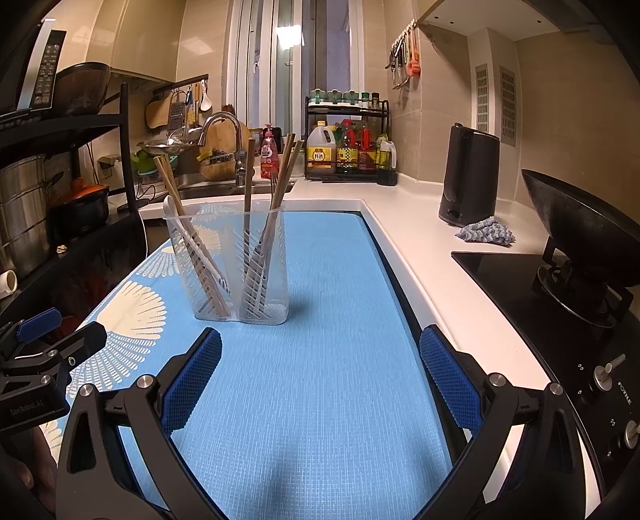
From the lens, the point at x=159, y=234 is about 78 centimeters away.
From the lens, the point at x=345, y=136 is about 103 centimeters away.
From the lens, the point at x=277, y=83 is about 112 centimeters away.
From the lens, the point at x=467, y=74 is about 60 centimeters away.
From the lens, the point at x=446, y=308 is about 26 centimeters away.
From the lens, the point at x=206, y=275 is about 29 centimeters away.
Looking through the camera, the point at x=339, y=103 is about 97 centimeters away.
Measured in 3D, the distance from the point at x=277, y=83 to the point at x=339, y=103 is 46 centimeters.
